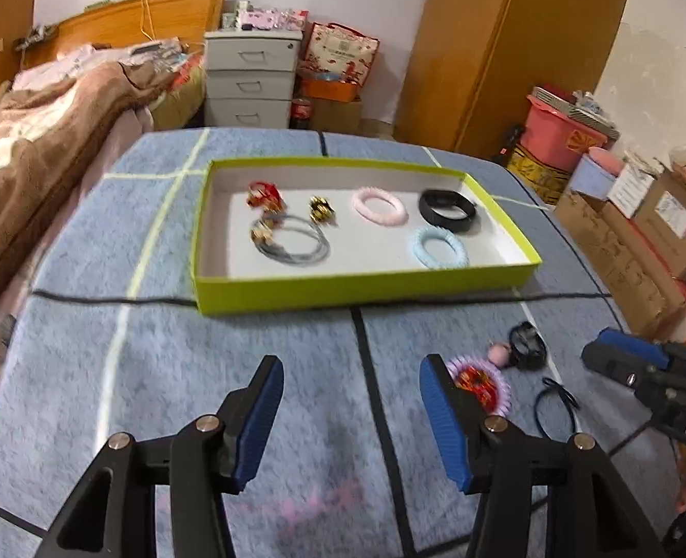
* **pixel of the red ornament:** (481, 383)
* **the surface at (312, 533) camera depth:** 11.3 centimeters
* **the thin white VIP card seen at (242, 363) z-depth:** not in view
